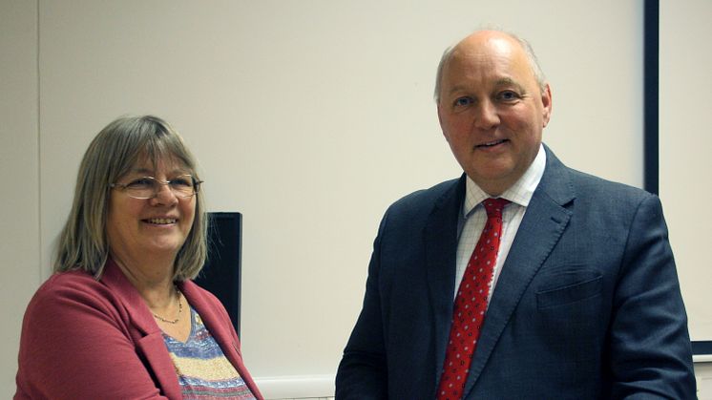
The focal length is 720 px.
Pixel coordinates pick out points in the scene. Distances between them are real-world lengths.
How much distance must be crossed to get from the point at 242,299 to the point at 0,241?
83 centimetres

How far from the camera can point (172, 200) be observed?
164cm

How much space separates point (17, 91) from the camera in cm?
244

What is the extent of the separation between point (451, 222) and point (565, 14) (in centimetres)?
171

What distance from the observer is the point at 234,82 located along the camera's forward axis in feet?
8.48

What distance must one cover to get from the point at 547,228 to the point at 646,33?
1.88 meters

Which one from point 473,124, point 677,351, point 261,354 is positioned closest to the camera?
point 677,351

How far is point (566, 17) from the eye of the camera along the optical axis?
2.85 meters

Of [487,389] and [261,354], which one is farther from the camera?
[261,354]

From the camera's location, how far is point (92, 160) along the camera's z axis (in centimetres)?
159

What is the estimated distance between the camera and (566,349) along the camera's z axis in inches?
48.6

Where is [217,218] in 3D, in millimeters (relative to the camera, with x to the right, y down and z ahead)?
(-443, 58, 2293)

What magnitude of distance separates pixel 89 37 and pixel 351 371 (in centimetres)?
162

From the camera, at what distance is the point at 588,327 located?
48.3 inches

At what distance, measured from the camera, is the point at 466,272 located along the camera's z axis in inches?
54.9

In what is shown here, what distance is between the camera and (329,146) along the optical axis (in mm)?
2650

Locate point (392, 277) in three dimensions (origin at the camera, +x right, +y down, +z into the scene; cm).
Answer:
(8, 16, 150)

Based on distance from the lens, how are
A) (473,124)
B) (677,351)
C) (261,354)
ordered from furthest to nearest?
1. (261,354)
2. (473,124)
3. (677,351)

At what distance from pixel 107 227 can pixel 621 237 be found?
42.3 inches

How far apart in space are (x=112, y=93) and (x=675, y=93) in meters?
2.15

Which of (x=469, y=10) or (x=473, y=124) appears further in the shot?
(x=469, y=10)

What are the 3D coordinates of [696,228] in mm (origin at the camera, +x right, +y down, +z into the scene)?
(1359, 114, 2873)

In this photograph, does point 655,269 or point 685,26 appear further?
point 685,26
